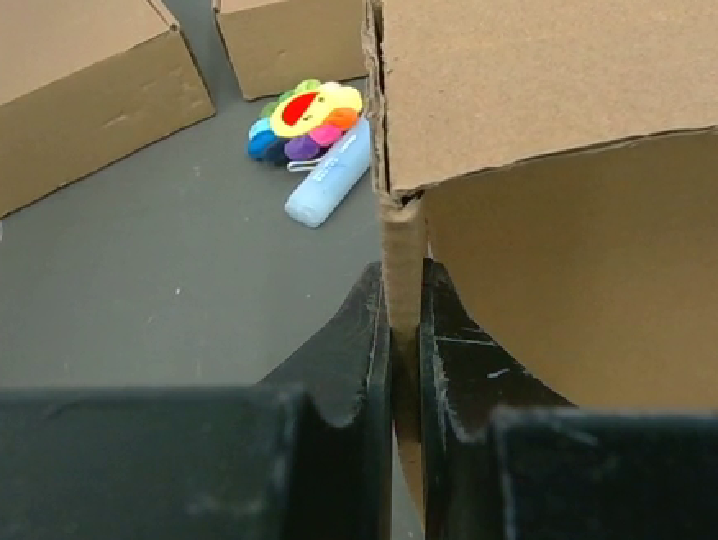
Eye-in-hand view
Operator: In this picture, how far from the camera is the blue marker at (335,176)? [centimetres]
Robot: 33.5 centimetres.
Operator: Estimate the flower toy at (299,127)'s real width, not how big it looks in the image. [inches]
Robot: 2.8 inches.
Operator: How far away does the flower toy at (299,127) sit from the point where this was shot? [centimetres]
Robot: 36.1 centimetres.
